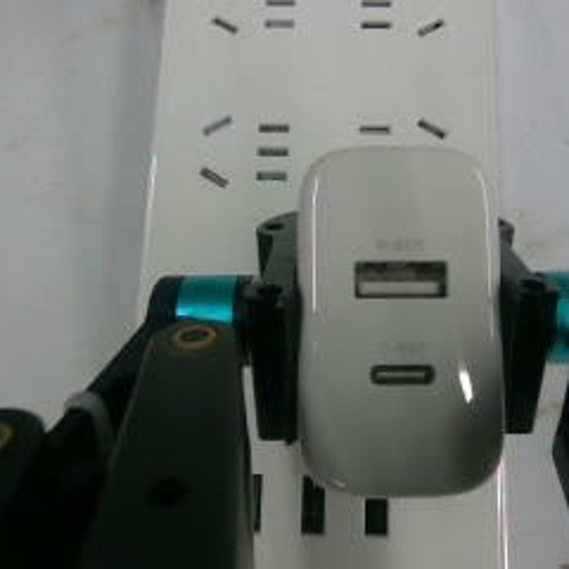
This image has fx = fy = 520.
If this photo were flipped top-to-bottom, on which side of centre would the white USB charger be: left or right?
right
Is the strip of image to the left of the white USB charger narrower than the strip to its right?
no
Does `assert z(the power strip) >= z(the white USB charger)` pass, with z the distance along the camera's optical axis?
yes
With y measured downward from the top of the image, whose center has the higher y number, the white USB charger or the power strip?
the white USB charger
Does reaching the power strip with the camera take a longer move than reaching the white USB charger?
yes
